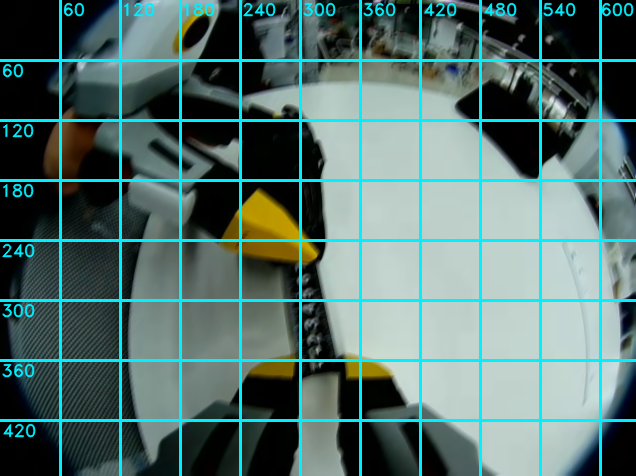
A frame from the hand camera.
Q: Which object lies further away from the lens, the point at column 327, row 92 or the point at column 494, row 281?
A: point at column 327, row 92
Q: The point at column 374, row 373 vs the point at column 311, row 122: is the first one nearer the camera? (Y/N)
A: Y
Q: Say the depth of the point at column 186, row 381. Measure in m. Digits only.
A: 0.119
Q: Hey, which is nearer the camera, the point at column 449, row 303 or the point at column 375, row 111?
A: point at column 449, row 303
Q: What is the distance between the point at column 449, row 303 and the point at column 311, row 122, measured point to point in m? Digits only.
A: 0.287
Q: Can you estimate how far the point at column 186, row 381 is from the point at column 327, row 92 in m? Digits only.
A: 0.483
